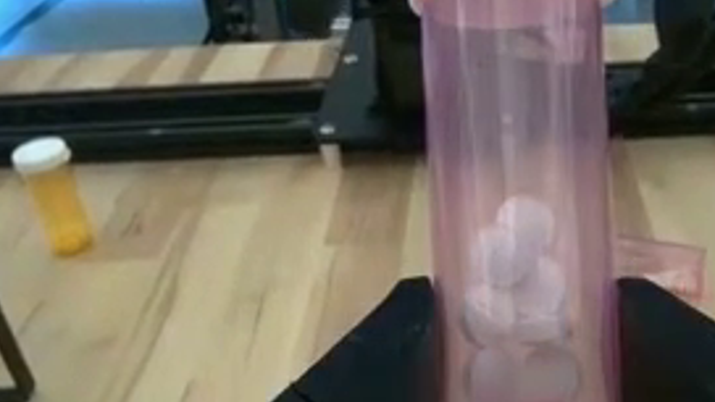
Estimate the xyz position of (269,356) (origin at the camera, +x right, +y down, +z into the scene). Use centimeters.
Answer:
(-3.9, 7.0, 39.5)

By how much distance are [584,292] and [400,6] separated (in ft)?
1.38

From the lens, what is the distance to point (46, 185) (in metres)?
0.46

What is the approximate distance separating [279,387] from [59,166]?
0.589 feet

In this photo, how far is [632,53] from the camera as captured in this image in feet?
1.97

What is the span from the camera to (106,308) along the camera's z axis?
44.1 cm

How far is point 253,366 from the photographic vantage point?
0.39m

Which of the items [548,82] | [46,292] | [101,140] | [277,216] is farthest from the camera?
[101,140]

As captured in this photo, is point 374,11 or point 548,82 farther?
point 374,11

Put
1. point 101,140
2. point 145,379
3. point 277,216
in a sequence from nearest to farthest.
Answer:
point 145,379
point 277,216
point 101,140

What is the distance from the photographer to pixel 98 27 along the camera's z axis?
10.161ft

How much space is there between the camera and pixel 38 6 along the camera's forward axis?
3.38m

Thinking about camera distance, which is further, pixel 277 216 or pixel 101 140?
pixel 101 140

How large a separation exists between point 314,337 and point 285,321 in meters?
0.02

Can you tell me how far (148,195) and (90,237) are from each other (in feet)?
0.16

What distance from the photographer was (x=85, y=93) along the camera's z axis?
630 millimetres

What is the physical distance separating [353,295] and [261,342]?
0.05m

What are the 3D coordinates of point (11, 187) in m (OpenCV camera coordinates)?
(-0.217, -0.009, 0.562)

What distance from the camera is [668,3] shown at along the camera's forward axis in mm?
109

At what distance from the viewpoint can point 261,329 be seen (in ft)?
1.35

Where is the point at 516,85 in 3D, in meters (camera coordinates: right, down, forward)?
(0.018, -0.013, 0.097)
